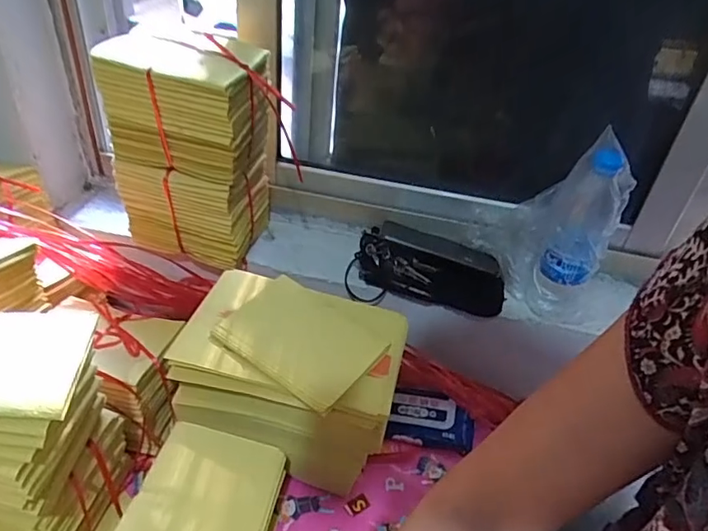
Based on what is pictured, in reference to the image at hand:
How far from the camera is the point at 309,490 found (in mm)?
629

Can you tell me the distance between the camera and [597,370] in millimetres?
286

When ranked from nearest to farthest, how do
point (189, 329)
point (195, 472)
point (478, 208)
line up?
point (195, 472)
point (189, 329)
point (478, 208)

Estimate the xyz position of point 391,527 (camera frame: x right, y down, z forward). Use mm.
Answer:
(42, 300, 609)

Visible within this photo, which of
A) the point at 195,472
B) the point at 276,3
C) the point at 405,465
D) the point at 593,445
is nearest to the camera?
the point at 593,445

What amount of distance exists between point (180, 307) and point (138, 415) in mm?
186

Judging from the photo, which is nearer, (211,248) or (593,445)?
(593,445)

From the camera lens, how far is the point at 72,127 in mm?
846

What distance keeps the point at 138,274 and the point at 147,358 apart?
0.154 metres

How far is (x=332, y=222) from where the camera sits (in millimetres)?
811

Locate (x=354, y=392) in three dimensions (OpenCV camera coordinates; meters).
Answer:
(0.000, 0.130, 0.543)

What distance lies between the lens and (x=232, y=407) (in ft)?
1.928

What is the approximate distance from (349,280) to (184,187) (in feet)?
0.820

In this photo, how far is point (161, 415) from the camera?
0.631 metres

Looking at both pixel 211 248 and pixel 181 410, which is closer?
pixel 181 410

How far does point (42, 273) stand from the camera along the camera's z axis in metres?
0.684

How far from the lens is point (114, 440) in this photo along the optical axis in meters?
0.560

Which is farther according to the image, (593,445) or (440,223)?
(440,223)

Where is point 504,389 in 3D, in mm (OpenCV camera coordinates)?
(210, 175, 754)

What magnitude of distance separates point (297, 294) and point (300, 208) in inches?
9.22

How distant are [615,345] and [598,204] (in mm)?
361

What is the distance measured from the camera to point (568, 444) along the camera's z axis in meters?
0.289

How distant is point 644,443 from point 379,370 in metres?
0.325
